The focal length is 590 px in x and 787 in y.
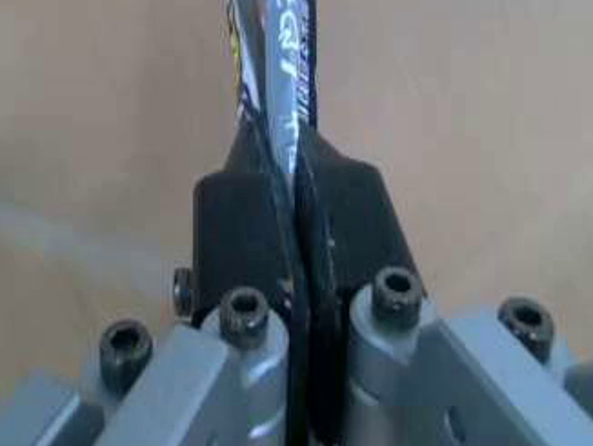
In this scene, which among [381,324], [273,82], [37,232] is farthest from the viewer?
[37,232]

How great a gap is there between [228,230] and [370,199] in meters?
0.027

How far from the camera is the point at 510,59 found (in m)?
0.205

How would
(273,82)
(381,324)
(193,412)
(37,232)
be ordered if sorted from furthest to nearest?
(37,232)
(273,82)
(381,324)
(193,412)

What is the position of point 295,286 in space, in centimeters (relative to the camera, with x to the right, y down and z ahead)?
(0.0, 0.8, 10.1)

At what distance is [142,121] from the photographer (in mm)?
191

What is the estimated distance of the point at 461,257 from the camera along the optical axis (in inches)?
7.00

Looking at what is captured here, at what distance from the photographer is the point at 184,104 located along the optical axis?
7.61 inches

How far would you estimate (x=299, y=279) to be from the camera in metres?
0.105

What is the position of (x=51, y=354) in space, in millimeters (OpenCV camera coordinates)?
(-69, 28, 161)

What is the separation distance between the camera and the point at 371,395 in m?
0.096

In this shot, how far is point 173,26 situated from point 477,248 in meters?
0.115

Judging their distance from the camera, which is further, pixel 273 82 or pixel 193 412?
pixel 273 82

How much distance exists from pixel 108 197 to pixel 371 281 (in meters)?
0.107

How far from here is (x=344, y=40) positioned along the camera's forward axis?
8.09 inches

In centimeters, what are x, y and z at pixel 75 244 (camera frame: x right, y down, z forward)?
(-6.7, 0.5, 17.3)

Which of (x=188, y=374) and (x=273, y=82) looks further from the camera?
(x=273, y=82)

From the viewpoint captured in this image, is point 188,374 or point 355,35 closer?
point 188,374

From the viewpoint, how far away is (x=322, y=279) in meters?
0.104

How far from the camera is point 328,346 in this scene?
0.335ft

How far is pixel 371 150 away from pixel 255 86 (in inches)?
2.79

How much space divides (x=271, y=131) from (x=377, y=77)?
0.086m

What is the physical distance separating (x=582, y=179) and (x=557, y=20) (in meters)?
0.048
